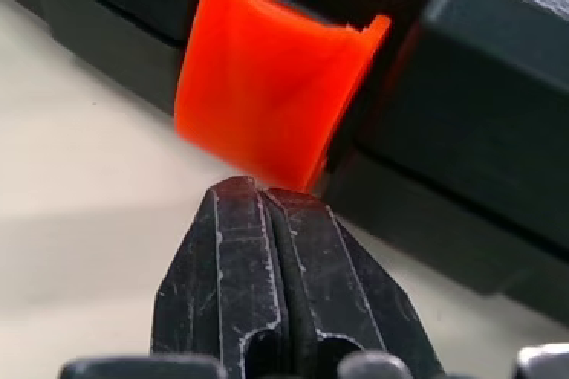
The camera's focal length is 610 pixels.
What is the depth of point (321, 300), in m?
0.07
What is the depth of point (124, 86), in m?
0.14
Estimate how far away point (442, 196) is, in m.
0.11
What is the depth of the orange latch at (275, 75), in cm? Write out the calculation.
Actual size ≈ 2.8 cm
Edges: (190, 35), (345, 108)
Size in pixels = sqrt((345 - 190)^2 + (108 - 35)^2) = 171 px
Distance = focal length * actual size / size in pixels = 610 * 2.8 / 171 = 10.0 cm
